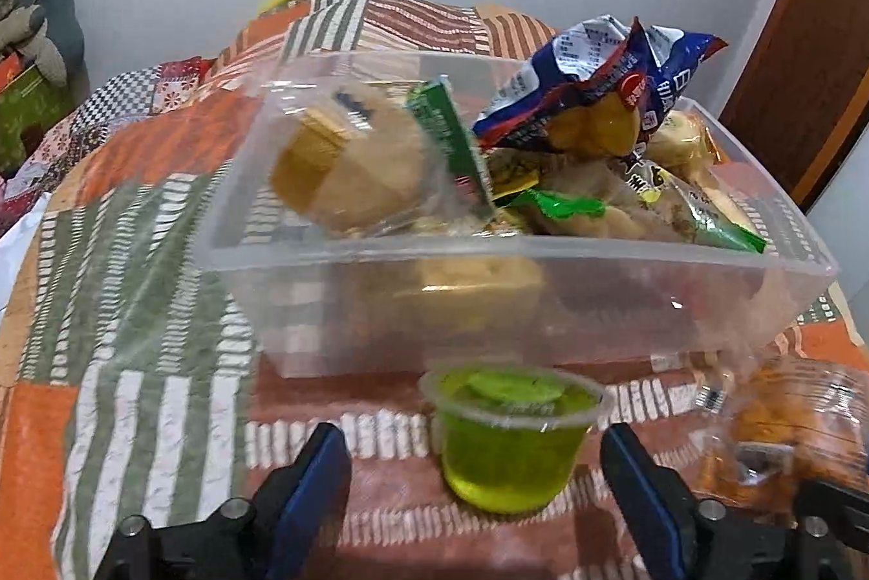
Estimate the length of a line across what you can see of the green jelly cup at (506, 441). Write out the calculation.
Physical size ≈ 4.7 cm
Endpoints: (497, 514), (516, 365)
Size in pixels = √((516 − 497)² + (514 − 365)²) = 150 px
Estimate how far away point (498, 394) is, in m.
0.111
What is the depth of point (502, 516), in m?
0.118
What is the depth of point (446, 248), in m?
0.092
